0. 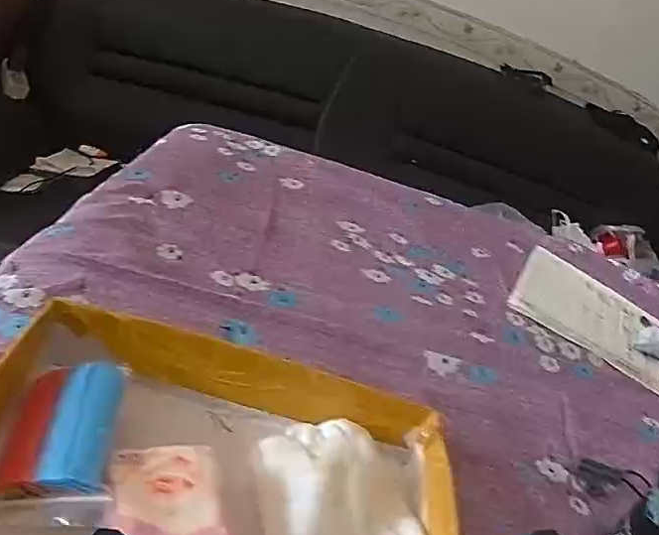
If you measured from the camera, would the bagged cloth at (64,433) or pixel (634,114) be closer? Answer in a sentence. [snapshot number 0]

The bagged cloth at (64,433) is closer.

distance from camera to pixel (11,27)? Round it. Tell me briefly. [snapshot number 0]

Looks like 1.4 metres.

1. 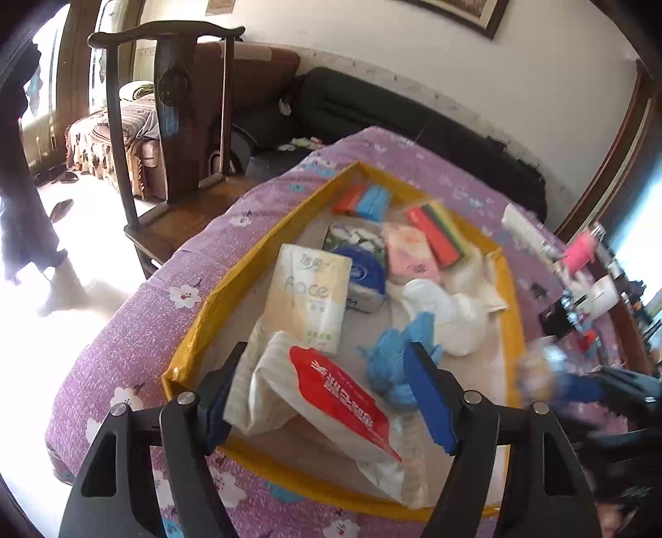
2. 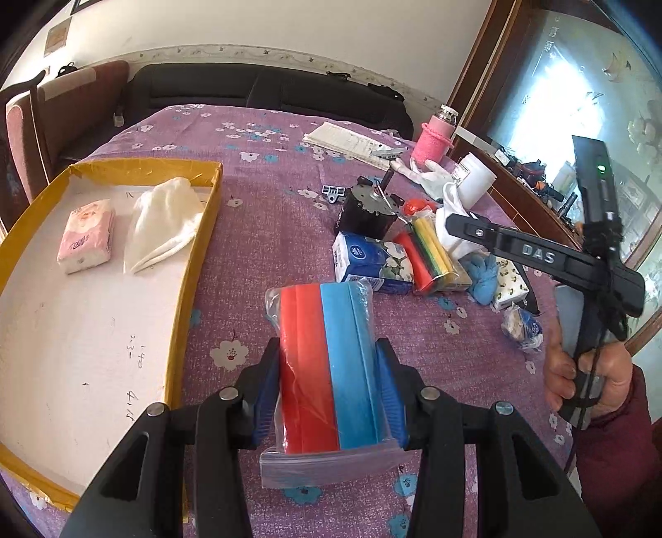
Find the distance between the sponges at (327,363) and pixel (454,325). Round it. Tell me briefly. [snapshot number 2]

Around 0.2 metres, point to point.

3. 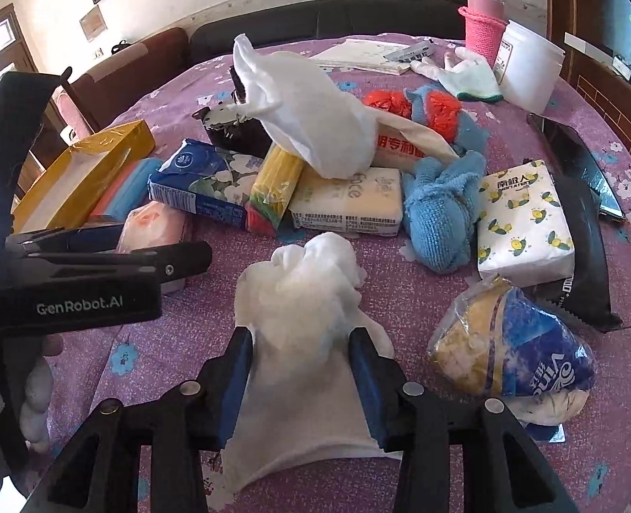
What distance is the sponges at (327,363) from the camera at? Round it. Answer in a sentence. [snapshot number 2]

It's 0.1 metres away.

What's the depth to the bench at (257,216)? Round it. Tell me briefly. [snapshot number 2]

Maybe 0.3 metres.

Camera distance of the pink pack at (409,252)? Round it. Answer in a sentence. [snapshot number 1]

It's 0.2 metres away.

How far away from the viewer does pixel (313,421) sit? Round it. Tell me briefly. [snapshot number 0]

Roughly 0.3 metres.

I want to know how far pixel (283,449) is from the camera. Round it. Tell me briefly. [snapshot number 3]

About 0.1 metres.

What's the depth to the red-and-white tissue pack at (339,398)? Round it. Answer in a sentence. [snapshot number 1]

The depth is 0.1 metres.

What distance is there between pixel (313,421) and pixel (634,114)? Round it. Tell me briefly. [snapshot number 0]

Roughly 1.8 metres.

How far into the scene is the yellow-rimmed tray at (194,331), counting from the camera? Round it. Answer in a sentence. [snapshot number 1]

I'd say 0.1 metres.

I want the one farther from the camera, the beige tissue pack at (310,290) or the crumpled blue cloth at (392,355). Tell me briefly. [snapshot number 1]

The beige tissue pack, I'd say.

